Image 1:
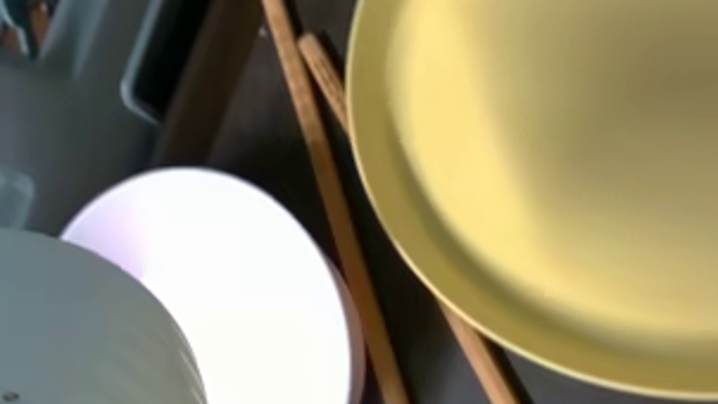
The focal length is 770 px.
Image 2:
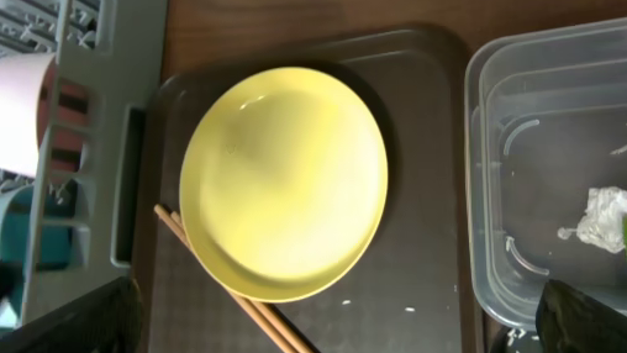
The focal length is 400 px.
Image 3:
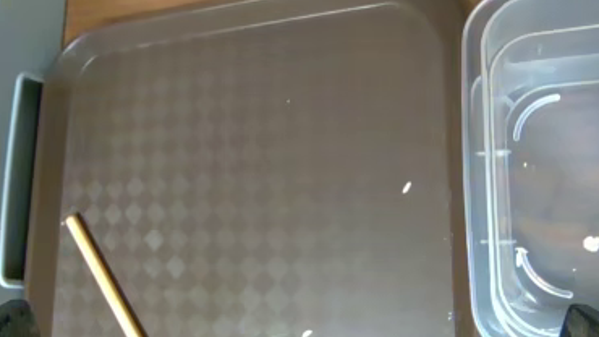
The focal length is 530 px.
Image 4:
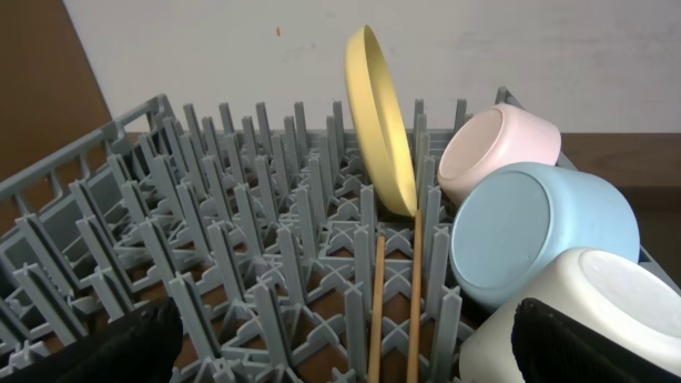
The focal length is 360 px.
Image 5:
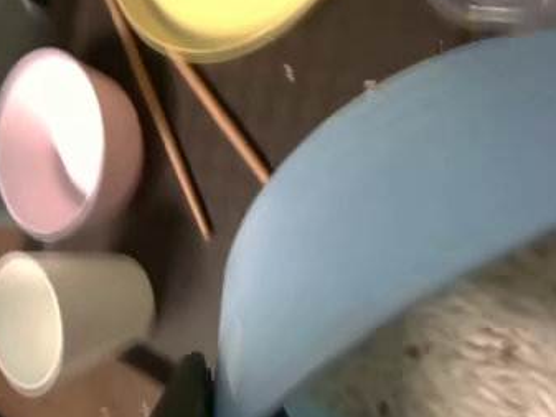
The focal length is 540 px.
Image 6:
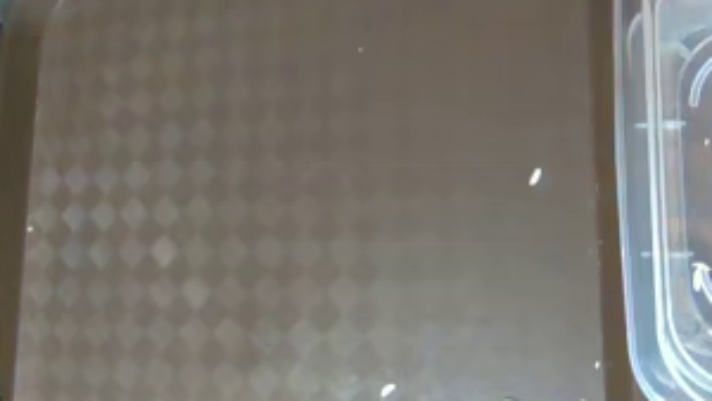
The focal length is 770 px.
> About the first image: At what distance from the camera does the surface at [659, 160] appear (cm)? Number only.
23.8
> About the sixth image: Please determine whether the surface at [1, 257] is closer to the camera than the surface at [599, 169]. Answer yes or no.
no
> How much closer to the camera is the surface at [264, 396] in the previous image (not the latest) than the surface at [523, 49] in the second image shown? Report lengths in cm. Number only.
10.9
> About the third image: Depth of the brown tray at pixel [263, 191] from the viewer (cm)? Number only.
32.3
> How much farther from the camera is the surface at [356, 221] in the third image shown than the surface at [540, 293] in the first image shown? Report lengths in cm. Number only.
5.8
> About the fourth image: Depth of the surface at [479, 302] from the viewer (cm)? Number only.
22.9
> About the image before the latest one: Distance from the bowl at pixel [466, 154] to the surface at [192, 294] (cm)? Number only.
27.1
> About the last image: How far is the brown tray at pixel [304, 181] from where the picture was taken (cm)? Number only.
32.7
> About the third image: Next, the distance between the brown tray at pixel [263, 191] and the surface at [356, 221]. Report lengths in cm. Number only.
6.2
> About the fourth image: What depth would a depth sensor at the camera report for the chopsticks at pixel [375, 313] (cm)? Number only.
26.9
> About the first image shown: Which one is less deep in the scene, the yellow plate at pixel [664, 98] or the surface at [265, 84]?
yellow plate at pixel [664, 98]
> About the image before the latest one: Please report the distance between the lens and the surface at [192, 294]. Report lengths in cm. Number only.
32.8
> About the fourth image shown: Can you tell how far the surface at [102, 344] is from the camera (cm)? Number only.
6.7
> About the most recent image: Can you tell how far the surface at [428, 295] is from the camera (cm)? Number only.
30.3
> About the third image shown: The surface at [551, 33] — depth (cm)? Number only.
20.9
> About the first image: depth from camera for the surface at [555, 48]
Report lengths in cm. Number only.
25.2
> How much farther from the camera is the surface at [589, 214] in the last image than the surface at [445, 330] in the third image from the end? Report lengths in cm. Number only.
7.8
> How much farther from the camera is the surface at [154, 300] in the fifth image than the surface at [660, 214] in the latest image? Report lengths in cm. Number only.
16.0
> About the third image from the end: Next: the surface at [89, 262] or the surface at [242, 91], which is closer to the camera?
surface at [89, 262]
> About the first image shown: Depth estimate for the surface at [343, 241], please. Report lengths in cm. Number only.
26.6
